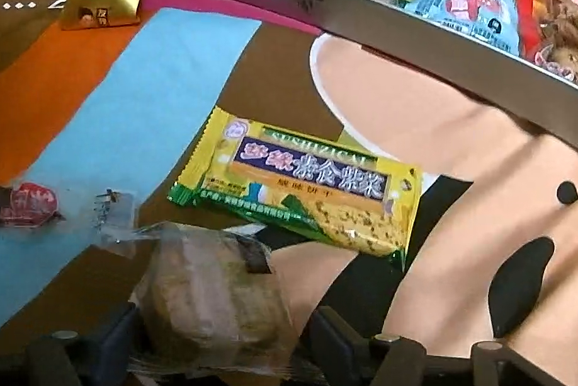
A person stands opposite the camera, facing it. Is 'reach left from the red label near x=34, y=203' the right advice for getting the yellow-green cracker pack near x=300, y=183?
Answer: yes
Seen from the reverse side of a transparent slide of this photo, which side of the red label near x=34, y=203 is the yellow-green cracker pack near x=300, y=183 on: right or left?
Answer: left
